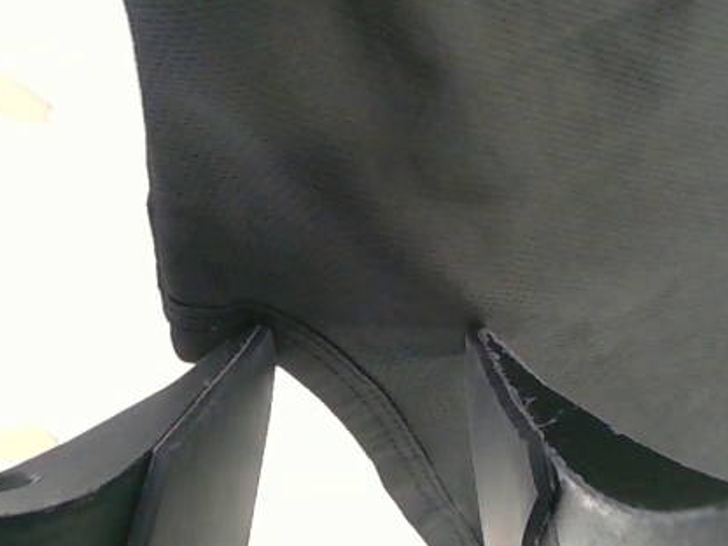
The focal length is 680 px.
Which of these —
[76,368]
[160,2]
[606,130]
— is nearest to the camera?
[160,2]

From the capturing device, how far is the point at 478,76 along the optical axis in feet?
0.39

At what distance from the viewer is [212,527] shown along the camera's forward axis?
0.10m

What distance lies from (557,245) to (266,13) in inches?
2.92

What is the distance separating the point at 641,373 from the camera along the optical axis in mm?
170

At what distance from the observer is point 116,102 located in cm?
12.0

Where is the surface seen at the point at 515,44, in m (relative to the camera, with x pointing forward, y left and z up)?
(0.117, -0.027, 0.040)

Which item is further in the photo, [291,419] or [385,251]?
[291,419]

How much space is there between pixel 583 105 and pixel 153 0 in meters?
0.08

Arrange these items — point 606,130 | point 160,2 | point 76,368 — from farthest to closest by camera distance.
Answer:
point 76,368 → point 606,130 → point 160,2

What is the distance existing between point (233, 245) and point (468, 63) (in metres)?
0.05

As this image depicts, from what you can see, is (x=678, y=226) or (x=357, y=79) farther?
(x=678, y=226)

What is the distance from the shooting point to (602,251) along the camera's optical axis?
0.471 ft

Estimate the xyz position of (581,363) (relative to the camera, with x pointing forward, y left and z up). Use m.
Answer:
(0.164, -0.053, -0.022)

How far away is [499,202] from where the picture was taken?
0.13 meters

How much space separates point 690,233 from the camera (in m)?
0.15

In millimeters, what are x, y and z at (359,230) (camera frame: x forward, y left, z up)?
(133, 1, 8)

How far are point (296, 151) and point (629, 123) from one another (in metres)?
0.06

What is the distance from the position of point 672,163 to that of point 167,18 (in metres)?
0.10

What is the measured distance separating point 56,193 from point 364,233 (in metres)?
0.06

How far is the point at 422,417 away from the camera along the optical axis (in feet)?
0.54

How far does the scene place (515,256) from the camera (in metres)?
0.14
